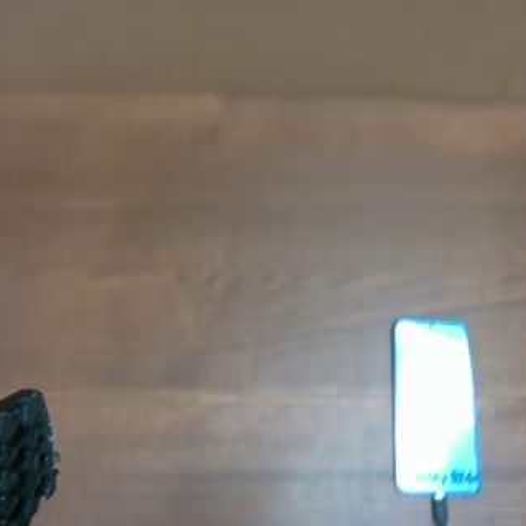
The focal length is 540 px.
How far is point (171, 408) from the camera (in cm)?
49.5
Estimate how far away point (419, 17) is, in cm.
58.3
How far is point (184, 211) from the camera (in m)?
0.59
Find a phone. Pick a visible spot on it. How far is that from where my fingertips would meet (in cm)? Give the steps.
Where the fingertips would meet: pixel (306, 420), depth ≈ 9.5 cm
Phone: pixel (436, 429), depth ≈ 49.1 cm
Ahead = object depth − fingertip depth = 49.1 − 9.5 = 39.6 cm
Right of the fingertips ≈ 11.5 cm
Down from the fingertips ≈ 14.9 cm
Straight-line distance = √(ahead² + right² + down²) = √(39.6² + 11.5² + 14.9²) = 43.8 cm
